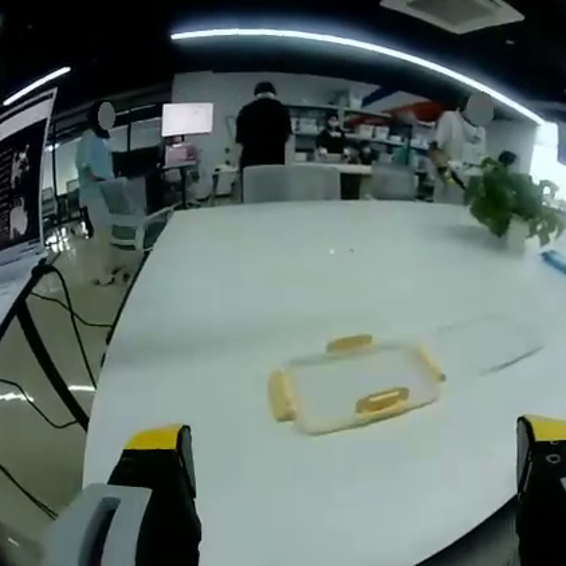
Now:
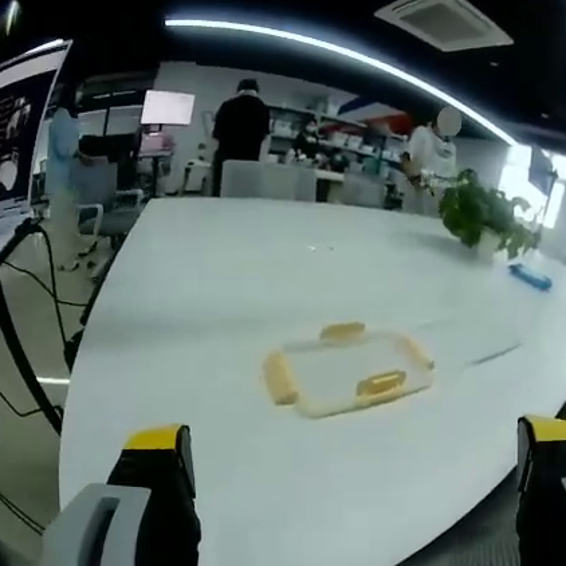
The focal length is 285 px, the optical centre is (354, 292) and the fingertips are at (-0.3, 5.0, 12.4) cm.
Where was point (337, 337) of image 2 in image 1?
[343, 349]
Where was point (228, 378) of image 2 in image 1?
[234, 395]
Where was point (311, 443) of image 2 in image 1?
[307, 460]
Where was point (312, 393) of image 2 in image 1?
[311, 411]
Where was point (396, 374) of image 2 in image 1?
[396, 392]
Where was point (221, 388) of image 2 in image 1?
[227, 404]
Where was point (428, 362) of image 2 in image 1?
[439, 374]
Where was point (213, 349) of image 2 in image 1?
[222, 366]
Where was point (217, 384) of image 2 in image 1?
[224, 400]
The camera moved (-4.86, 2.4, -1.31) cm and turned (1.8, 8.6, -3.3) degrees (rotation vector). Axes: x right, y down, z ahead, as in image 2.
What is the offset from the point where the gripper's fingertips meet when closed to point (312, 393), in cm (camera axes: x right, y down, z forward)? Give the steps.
Match in image 1: (311, 411)
Lens distortion: small
Corrected for the turn = (311, 411) rotated by (-1.8, -8.6, 3.3) degrees = (257, 422)
Disparity in x = 257 - 312 = -55 px
Pixels from centre = 257 - 354 = -97 px
Depth = (focal length * move right - pixels from centre * move ahead) / disparity = (285 * (-4.86) - (-97) * (-1.31)) / (-55) = (-1385.1 - 127.07) / (-55) = -1512.17 / (-55) = 27.5 cm
Right of the camera ≈ -4.3 cm
Down from the camera ≈ 10.4 cm
From the fingertips = (right, down, depth) - fingertips = (-4.3, 10.4, 27.5) - (-0.3, 5.0, 12.4) = (-4.0, 5.4, 15.1) cm
Is that point where the fingertips would close? no
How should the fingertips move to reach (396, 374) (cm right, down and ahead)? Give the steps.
Match in image 1: (396, 392)
Lens distortion: small
Corrected for the turn = (396, 392) rotated by (-1.8, -8.6, 3.3) degrees = (347, 402)
Disparity in x = 347 - 396 = -49 px
Pixels from centre = 347 - 354 = -7 px
Depth = (focal length * move right - pixels from centre * move ahead) / disparity = (285 * (-4.86) - (-7) * (-1.31)) / (-49) = (-1385.1 - 9.17) / (-49) = -1394.27 / (-49) = 28.5 cm
Right of the camera ≈ 4.4 cm
Down from the camera ≈ 8.6 cm
From the fingertips = (right, down, depth) - fingertips = (4.4, 8.6, 28.5) - (-0.3, 5.0, 12.4) = (4.7, 3.6, 16.1) cm
Is that point where the fingertips would close? no
